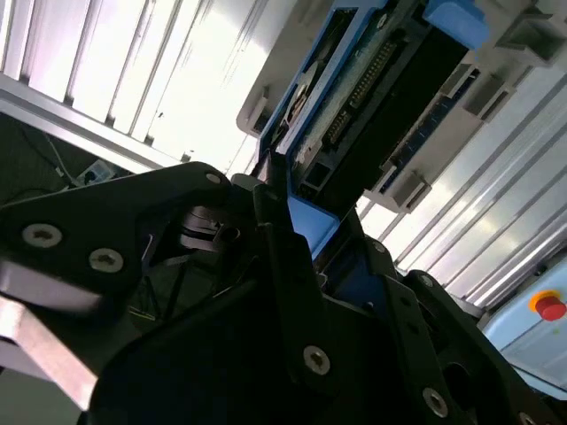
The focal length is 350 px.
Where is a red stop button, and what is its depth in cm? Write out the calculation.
Position in the image: (550, 307)
Edge pixels: (541, 317), (559, 299)
Size in the image = √((559 − 541)² + (317 − 299)²) = 25 px
Real size ≈ 2.8 cm
Distance = focal length × real size ÷ size in the image = 350 × 2.8 ÷ 25 = 39.2 cm
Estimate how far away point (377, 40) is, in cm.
11.0
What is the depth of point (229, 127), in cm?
34.8
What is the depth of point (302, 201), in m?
0.119
